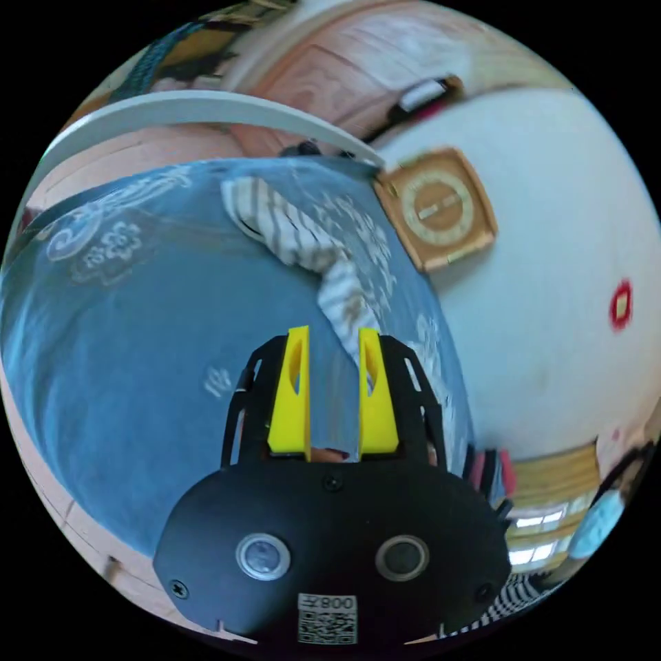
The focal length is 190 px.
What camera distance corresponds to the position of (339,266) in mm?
282

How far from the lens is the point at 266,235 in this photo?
219 millimetres

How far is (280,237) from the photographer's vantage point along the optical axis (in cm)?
22.6
